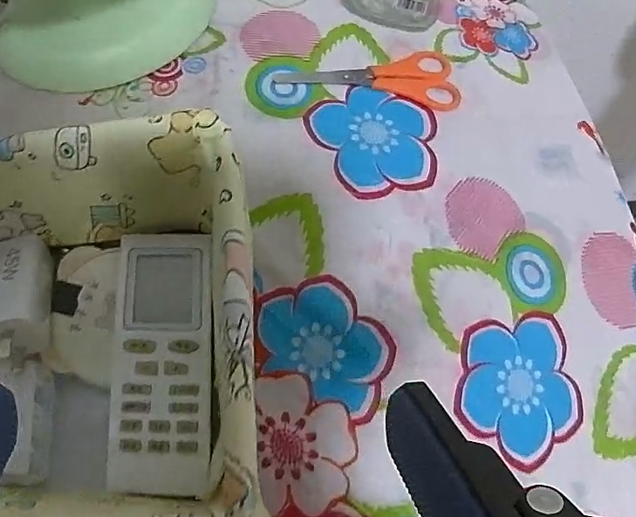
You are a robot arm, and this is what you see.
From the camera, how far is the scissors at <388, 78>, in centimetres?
around 35.1 centimetres

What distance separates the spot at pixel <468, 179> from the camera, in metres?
around 0.322 metres

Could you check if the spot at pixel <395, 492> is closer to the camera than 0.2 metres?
no

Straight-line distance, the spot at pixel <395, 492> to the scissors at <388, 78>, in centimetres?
around 25.7 centimetres

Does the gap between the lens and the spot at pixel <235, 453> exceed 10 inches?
no

